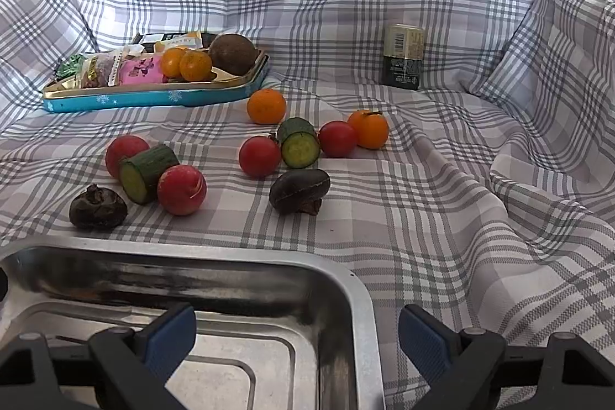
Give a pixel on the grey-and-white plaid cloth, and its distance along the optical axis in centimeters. 456,234, 28.1 centimeters
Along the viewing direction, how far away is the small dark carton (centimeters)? about 53.1 centimeters
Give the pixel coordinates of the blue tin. 158,99
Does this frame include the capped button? no
